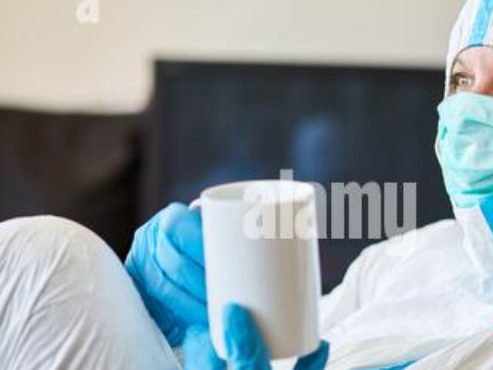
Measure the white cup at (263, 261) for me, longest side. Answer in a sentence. The maximum extent of the white cup at (263, 261) is roughly 4.7 in.
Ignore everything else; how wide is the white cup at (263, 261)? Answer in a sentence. The span of the white cup at (263, 261) from edge to edge is 2.9 in.
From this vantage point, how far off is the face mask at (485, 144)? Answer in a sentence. From the look of it, the face mask at (485, 144) is 40.8 in from the camera.
